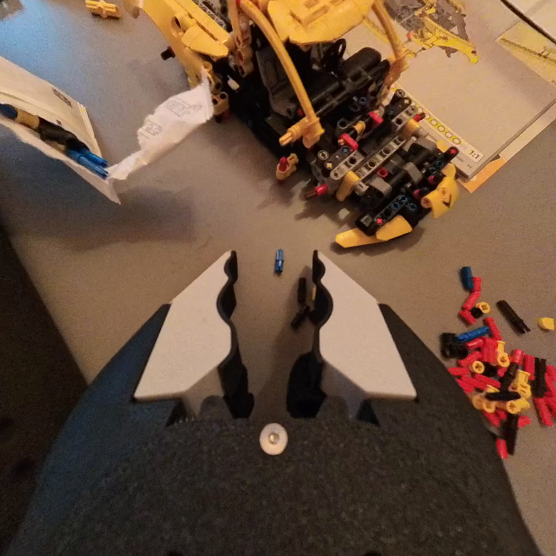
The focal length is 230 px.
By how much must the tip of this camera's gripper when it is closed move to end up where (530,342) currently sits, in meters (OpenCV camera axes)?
(0.173, 0.059, 0.007)

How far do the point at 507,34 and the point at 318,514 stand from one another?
398mm

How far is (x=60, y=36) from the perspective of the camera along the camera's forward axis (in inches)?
7.59

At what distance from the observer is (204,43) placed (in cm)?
14.1

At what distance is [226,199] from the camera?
6.69 inches

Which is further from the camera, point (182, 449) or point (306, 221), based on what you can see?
point (306, 221)

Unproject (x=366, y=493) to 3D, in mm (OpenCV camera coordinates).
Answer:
(16, 39, 42)

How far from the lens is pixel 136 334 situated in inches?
3.15

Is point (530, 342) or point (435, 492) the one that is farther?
point (530, 342)

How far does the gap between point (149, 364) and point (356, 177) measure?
0.489 feet

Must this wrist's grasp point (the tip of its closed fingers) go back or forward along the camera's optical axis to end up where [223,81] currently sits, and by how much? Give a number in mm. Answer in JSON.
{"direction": "forward", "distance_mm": 22}

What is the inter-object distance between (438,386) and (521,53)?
0.345 metres

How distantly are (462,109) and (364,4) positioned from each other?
0.134 m

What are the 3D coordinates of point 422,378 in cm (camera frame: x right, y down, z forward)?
(4.0, 2.8, 6.5)

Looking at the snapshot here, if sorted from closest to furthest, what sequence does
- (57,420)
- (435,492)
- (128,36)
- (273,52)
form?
(435,492) → (57,420) → (273,52) → (128,36)

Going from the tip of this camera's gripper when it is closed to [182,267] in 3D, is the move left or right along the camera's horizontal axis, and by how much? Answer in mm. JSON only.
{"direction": "left", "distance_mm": 63}

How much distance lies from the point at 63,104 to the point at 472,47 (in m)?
0.343

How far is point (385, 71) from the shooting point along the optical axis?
15.4cm

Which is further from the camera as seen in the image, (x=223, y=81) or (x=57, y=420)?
(x=223, y=81)

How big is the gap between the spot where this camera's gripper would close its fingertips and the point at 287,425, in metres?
0.111

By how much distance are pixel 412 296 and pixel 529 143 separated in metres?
0.181

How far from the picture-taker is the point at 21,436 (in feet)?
0.364

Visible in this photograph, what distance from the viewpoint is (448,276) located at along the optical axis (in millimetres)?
167

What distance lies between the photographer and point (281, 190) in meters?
0.175

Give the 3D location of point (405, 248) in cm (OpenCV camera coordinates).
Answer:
(9.3, -2.2, 17.0)

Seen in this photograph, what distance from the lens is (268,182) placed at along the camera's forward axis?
175mm

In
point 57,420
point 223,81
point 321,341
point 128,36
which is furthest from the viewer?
point 128,36
